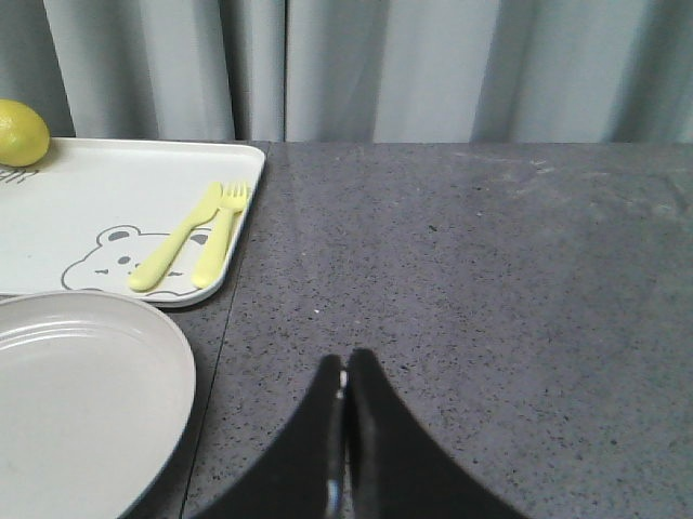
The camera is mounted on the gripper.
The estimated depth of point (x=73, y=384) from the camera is 332 mm.
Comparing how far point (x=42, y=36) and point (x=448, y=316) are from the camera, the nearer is point (x=448, y=316).
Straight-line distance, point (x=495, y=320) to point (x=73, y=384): 285 mm.
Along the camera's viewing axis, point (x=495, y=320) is 389 mm out.
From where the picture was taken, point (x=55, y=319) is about 363 mm away.
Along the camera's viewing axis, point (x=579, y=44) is 606 mm out.
